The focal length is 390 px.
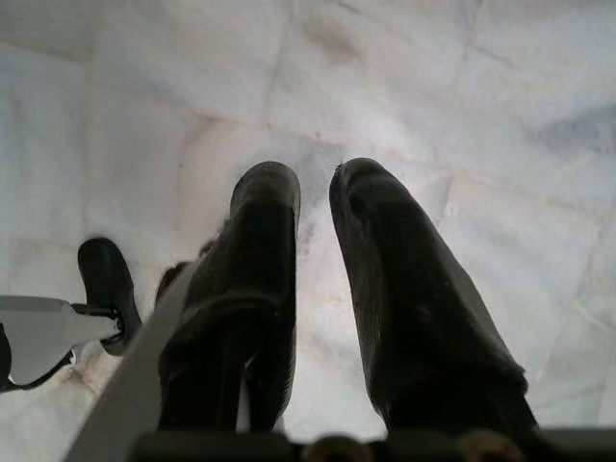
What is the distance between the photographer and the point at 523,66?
647mm

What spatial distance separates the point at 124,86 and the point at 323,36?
12.91 inches

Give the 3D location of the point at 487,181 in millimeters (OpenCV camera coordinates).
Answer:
(302, -73, 664)

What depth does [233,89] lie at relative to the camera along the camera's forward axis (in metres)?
0.63

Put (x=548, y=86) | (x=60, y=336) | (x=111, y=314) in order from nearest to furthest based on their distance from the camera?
(x=60, y=336)
(x=111, y=314)
(x=548, y=86)

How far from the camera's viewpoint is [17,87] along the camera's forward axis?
61.8 cm

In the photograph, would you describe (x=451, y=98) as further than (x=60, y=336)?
Yes

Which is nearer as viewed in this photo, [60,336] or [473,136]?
[60,336]

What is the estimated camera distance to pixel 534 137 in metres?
0.66

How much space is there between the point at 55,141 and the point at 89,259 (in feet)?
0.66

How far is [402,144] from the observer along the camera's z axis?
64.3 cm

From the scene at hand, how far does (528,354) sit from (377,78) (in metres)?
0.56

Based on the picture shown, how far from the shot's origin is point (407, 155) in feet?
2.12

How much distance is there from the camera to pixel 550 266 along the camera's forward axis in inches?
27.22

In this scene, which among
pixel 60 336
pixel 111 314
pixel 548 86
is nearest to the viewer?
pixel 60 336

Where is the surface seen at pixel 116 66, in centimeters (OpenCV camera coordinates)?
(-30.5, -25.0, 61.9)

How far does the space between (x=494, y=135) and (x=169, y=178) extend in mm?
542

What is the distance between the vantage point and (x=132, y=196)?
633 millimetres

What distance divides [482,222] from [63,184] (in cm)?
70.1

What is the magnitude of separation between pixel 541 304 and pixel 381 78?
1.605 feet

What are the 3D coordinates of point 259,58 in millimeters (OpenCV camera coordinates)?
(-80, -266, 626)

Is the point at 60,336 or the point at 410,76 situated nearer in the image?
the point at 60,336

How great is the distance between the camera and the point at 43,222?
63.6cm
